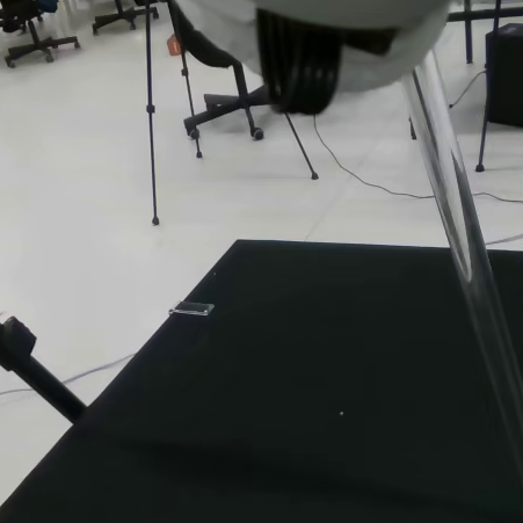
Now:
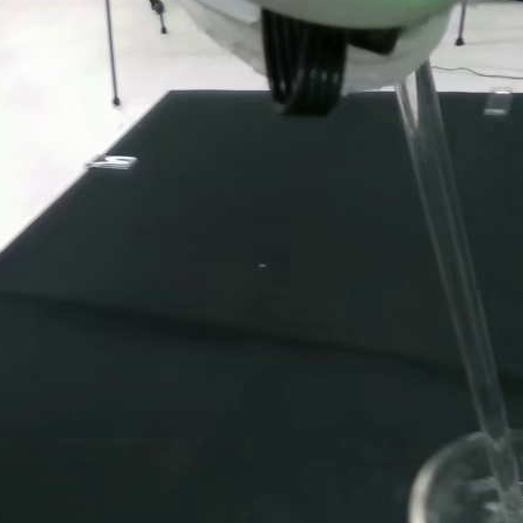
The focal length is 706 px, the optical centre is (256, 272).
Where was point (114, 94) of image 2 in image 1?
[154, 214]
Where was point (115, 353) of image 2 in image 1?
[214, 495]
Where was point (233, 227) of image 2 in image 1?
[309, 375]
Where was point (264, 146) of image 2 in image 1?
[329, 297]
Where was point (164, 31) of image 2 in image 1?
[199, 156]
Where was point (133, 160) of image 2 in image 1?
[211, 307]
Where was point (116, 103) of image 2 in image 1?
[155, 223]
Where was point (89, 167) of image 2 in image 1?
[172, 313]
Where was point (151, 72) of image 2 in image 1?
[188, 194]
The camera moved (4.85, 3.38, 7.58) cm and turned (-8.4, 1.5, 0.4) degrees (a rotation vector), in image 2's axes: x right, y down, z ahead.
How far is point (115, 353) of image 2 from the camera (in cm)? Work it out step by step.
Same point in image 1: (214, 495)
Lens distortion: small
With the camera's turn undone = (214, 495) rotated by (8.4, -1.5, -0.4) degrees = (198, 386)
Parallax in x = 198 - 115 = 83 px
Pixels from centre = 198 - 256 = -58 px
Depth = (focal length * move right - pixels from centre * move ahead) / parallax = (706 * 4.85 - (-58) * 7.58) / 83 = (3424.1 - (-439.64)) / 83 = 3863.74 / 83 = 46.6 cm
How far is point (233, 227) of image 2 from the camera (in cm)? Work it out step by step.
Same point in image 1: (309, 375)
Lens distortion: small
With the camera's turn undone = (309, 375) rotated by (8.4, -1.5, -0.4) degrees = (290, 270)
Parallax in x = 290 - 233 = 57 px
Pixels from centre = 290 - 256 = 34 px
Depth = (focal length * move right - pixels from centre * move ahead) / parallax = (706 * 4.85 - 34 * 7.58) / 57 = (3424.1 - 257.72) / 57 = 3166.38 / 57 = 55.6 cm
